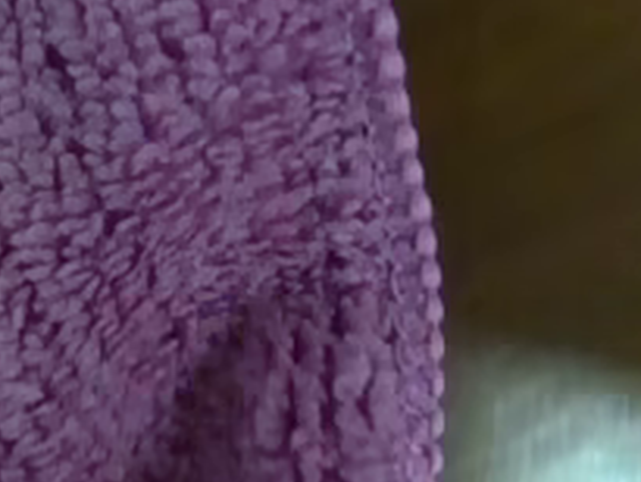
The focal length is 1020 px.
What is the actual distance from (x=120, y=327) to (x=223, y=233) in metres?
0.01

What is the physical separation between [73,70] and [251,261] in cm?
2.1

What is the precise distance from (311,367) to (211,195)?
0.02 meters

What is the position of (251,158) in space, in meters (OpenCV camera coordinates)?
(-0.006, -0.006, 0.080)

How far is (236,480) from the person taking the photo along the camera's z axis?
87 mm

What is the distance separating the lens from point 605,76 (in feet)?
0.25

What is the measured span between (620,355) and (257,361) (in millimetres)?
29

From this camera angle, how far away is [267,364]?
0.09 metres

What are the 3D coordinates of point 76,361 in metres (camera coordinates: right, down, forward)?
(-0.022, 0.011, 0.087)

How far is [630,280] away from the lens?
0.266 ft

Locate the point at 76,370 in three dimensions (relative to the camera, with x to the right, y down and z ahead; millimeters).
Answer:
(-22, 11, 88)

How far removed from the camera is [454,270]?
0.270ft

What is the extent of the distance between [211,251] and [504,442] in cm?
2.9

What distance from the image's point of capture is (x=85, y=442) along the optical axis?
0.09 metres

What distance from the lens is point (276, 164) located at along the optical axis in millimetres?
80

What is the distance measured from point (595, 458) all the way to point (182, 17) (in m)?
0.05

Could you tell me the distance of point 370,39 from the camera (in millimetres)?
76

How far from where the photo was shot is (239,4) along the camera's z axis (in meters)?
0.08
